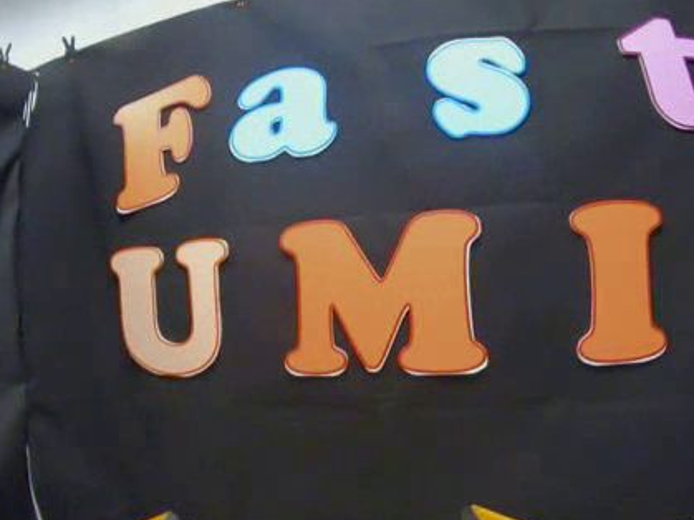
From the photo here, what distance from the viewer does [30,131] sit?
1318 millimetres

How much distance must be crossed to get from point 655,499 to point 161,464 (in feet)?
3.20

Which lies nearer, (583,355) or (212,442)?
(583,355)

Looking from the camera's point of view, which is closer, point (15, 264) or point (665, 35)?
point (665, 35)

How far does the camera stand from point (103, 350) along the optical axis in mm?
1134

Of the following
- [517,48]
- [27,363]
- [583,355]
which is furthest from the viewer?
[27,363]

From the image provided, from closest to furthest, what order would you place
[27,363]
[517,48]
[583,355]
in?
[583,355], [517,48], [27,363]

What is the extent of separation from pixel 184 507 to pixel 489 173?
3.207 ft

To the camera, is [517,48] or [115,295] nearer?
[517,48]

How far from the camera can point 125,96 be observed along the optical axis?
4.196 ft

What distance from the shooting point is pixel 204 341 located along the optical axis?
3.457 feet

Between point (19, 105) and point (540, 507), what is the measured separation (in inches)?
67.34

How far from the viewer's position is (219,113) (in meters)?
1.16

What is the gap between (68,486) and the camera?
3.514 ft

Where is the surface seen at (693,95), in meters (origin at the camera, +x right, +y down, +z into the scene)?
(0.669, -0.377, 0.853)

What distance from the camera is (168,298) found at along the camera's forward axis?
1103 millimetres

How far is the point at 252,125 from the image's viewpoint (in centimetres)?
111.8

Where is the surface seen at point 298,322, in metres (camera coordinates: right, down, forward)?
(-0.088, 0.131, 0.996)

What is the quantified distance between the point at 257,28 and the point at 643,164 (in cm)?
91.4

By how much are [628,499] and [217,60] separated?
135.6 cm

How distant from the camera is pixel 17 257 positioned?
1.22m

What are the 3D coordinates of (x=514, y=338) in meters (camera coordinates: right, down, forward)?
(0.282, 0.148, 0.875)

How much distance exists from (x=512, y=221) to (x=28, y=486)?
1.29 m
